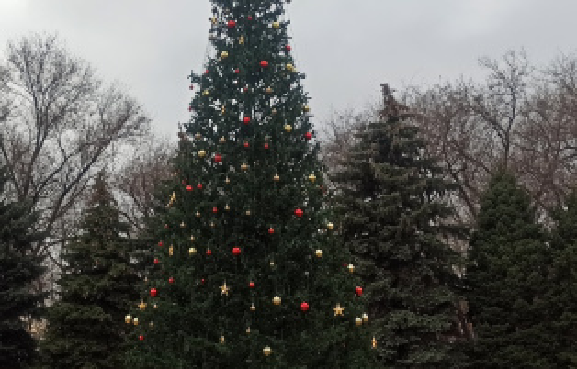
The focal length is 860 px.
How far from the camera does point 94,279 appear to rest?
2880 centimetres

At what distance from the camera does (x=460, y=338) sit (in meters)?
30.5

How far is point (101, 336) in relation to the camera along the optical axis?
28634mm

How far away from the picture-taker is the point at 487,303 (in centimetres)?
2839

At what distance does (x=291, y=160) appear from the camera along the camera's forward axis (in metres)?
15.3

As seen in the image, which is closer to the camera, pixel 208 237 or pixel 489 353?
pixel 208 237

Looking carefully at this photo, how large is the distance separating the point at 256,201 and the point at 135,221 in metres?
20.5

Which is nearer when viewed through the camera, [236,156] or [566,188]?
[236,156]

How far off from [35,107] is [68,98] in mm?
1431

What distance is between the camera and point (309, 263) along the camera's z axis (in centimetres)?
1496

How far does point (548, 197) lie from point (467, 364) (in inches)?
352

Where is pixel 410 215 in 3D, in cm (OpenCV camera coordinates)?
(382, 98, 2724)

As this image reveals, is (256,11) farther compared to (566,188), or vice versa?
(566,188)

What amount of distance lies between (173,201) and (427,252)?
13975mm

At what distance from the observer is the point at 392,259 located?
27.6 metres

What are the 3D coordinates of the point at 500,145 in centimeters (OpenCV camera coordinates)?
(828, -152, 3419)

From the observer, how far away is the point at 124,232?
30489 mm

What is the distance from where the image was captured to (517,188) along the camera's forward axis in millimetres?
29531

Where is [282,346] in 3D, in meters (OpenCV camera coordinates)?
(-0.12, 2.71, 14.43)

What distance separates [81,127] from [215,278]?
22.2 meters

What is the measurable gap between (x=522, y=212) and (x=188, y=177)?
17.0 m
